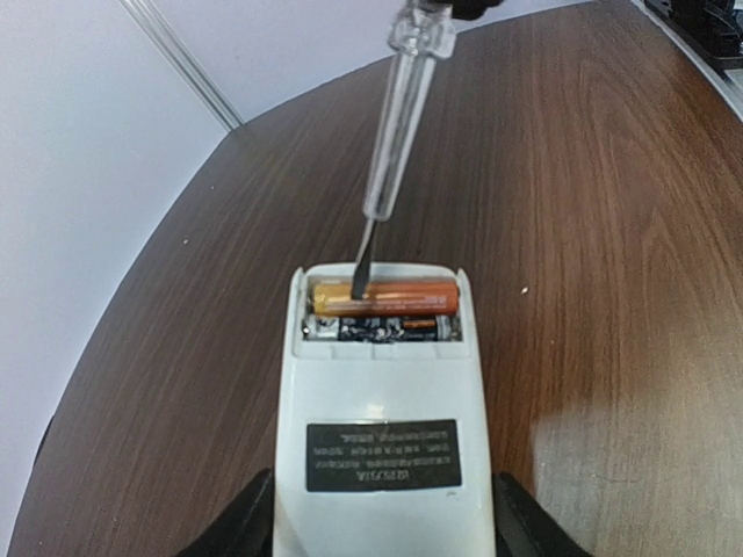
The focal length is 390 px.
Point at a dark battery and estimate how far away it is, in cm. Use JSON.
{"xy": [346, 330], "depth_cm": 11.0}
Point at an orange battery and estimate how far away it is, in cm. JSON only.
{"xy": [386, 298], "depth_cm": 11.4}
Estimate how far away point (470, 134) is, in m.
0.276
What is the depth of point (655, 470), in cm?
10.3
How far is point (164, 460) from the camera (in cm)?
22.2
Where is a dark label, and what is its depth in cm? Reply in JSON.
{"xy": [403, 455], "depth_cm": 8.7}
